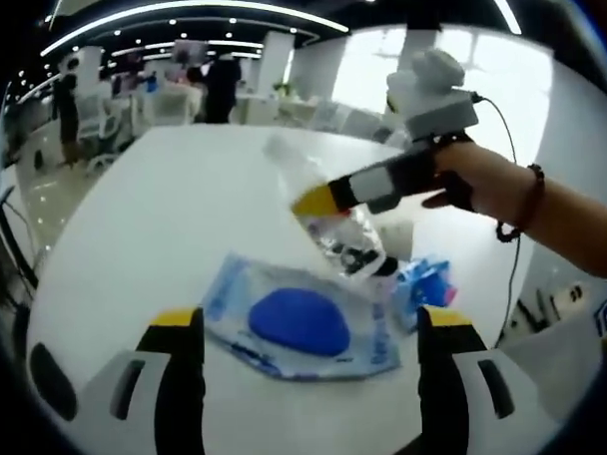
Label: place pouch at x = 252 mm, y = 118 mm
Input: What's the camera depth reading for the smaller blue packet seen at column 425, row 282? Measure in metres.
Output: 0.269 meters.
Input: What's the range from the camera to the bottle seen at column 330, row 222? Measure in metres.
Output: 0.203 meters.
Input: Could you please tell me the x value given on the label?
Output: 252 mm
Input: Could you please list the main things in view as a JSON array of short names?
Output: ["white table", "blue-and-white packet", "small blue packet", "clear bottle", "hand-held gripper", "person's arm", "office chairs", "people in the background"]
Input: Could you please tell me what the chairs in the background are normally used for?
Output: They are normally used for sitting on.
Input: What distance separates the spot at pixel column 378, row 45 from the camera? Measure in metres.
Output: 2.507 meters.
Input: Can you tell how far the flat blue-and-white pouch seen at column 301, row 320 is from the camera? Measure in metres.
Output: 0.214 meters.
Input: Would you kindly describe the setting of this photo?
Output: It looks like a bright, open office with strip lights on a dark ceiling and large windows.
